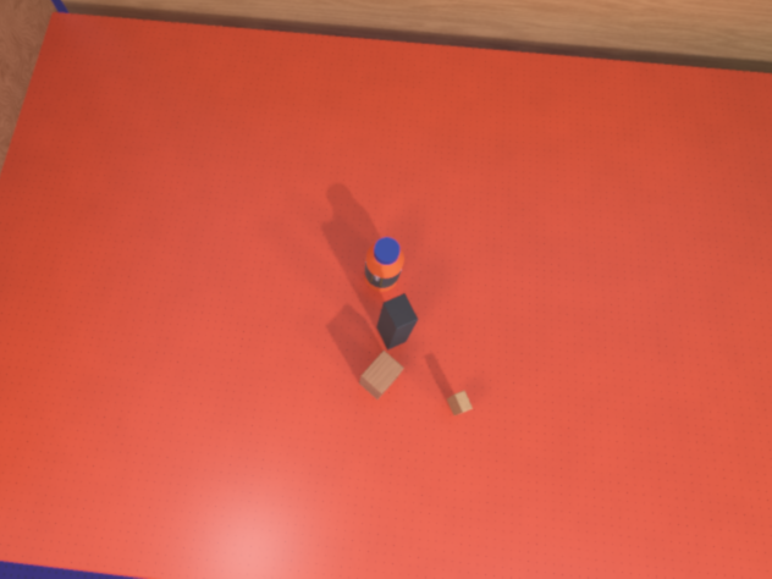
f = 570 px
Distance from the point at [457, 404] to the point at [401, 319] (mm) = 130 mm
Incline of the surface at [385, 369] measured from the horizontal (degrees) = 0°
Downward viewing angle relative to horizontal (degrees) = 72°
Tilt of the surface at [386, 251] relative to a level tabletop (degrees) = 0°
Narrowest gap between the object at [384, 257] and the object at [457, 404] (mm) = 154 mm
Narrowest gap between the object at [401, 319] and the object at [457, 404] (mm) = 85 mm
